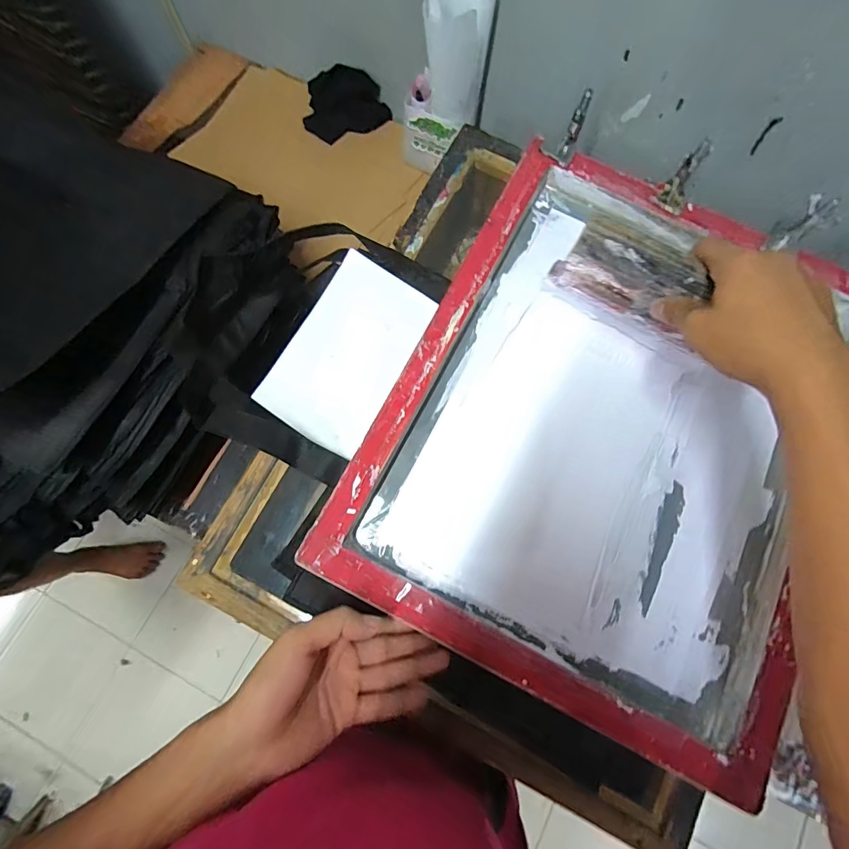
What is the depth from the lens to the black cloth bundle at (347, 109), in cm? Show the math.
Opposite edges: (302, 122), (380, 87)
Actual size across the line of sight ~ 13.4 cm
Size in pixels = sqrt((380 - 302)**2 + (122 - 87)**2) = 85 px
Focal length ~ 440 px
Distance from the camera = focal length * actual size / size in pixels = 440 * 13.4 / 85 = 69.4 cm
